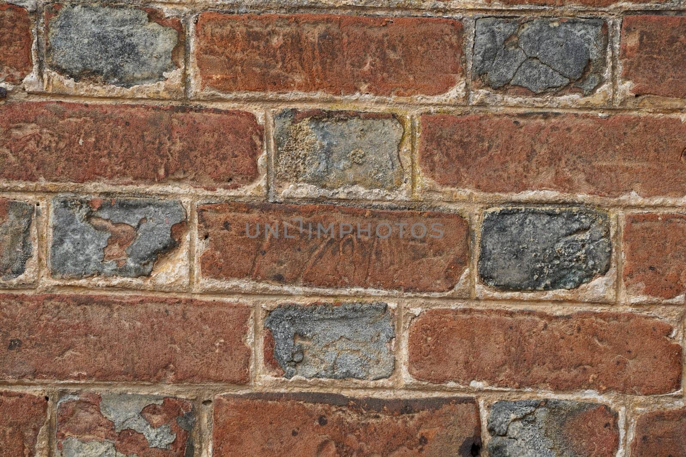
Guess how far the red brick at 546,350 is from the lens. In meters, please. 0.536 meters
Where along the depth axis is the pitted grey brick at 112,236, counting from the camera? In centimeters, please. 53.5 centimeters
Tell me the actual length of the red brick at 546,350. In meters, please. 0.214 meters
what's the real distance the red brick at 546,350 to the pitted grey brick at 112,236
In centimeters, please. 35.5 centimeters
